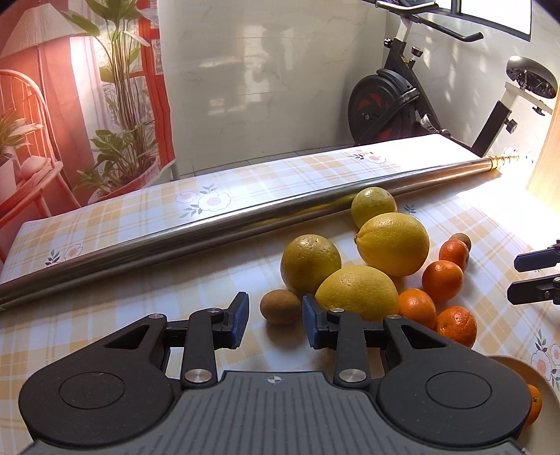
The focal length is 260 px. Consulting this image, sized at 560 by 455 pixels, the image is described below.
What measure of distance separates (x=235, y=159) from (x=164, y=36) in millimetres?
759

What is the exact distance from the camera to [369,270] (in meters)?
0.156

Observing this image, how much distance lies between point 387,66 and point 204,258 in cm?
127.9

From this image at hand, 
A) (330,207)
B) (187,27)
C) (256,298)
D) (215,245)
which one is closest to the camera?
(256,298)

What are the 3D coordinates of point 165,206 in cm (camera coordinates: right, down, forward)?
(-13.2, -3.7, 29.3)

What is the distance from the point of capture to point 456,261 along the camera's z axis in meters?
0.198

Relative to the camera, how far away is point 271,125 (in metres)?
1.334

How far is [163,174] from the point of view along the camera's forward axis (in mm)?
996

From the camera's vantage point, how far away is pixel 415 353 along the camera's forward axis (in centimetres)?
6.4

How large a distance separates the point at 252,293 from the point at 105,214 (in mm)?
228

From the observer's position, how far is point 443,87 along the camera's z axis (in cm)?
97.6

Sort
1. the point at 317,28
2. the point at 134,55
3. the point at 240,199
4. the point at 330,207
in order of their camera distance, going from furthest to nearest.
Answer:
the point at 317,28 → the point at 134,55 → the point at 240,199 → the point at 330,207

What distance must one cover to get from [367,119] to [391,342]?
1385 millimetres

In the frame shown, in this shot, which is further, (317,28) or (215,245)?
(317,28)

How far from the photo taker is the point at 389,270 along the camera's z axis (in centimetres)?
19.7

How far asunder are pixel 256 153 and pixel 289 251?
1311 millimetres

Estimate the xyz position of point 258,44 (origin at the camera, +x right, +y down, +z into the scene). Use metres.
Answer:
(-0.080, -0.924, 1.009)

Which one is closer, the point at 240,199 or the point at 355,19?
the point at 240,199

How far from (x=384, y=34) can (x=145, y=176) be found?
1542mm

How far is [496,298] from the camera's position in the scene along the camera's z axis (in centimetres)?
18.9

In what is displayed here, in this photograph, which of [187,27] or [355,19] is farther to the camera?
[355,19]

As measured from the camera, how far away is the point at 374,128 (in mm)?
1177

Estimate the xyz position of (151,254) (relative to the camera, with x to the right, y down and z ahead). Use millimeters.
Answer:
(-109, 15, 211)
